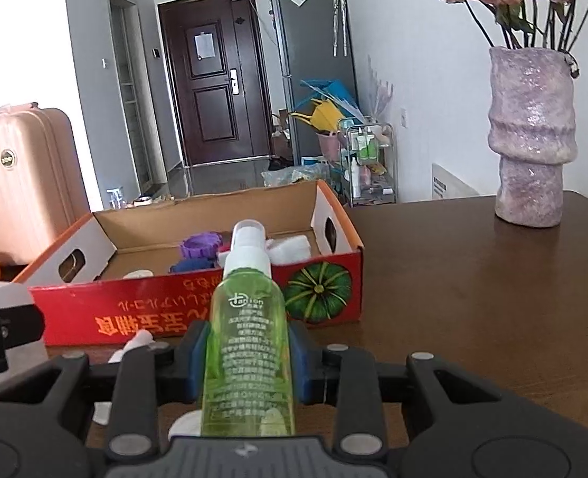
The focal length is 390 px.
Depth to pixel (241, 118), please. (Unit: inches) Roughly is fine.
Around 179 in.
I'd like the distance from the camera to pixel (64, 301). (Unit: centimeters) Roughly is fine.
Around 30 cm.
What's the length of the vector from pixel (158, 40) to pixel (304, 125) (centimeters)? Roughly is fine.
Around 249 cm.
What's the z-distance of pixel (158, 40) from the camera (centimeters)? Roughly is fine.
Around 402 cm.
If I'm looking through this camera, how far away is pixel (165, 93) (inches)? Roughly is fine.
Around 164 in.
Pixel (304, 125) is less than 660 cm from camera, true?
Yes.
